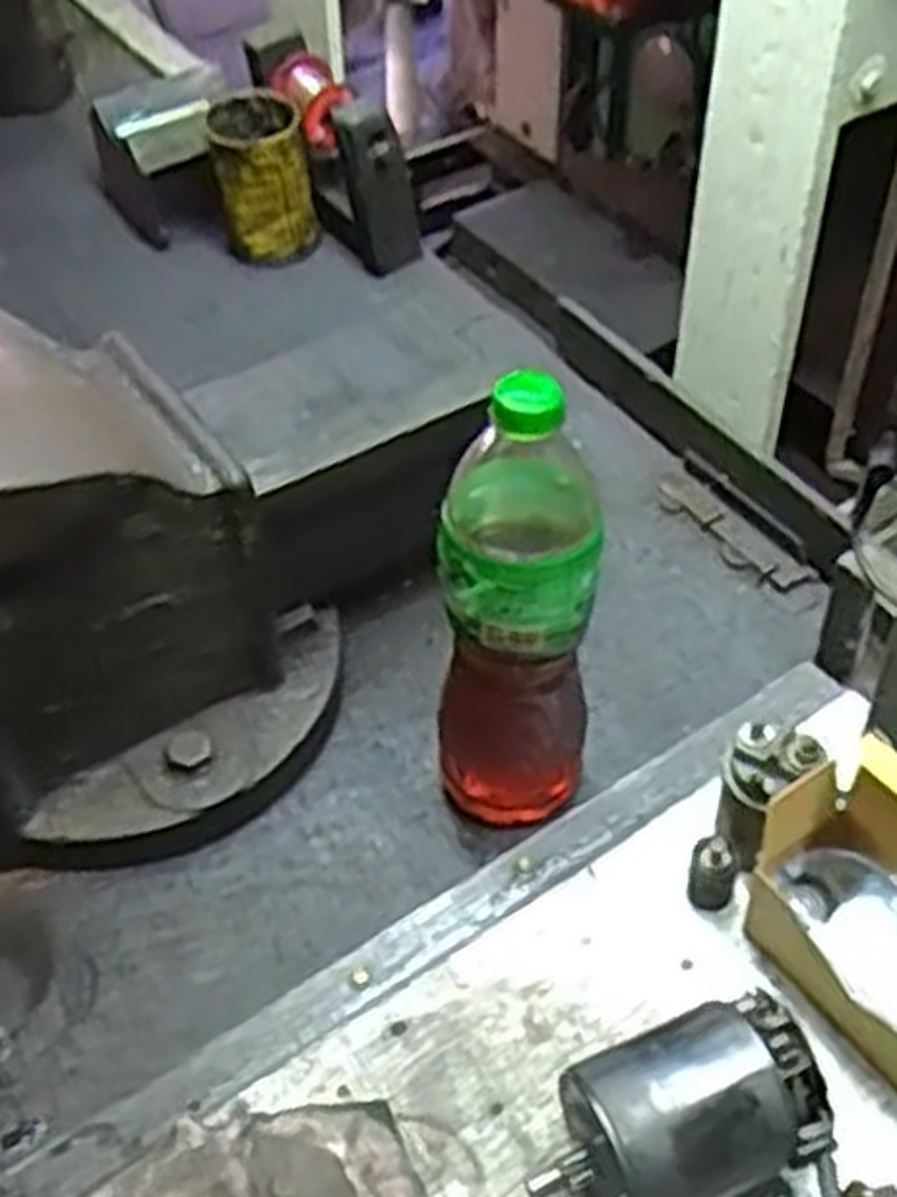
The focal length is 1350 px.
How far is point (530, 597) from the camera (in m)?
0.63
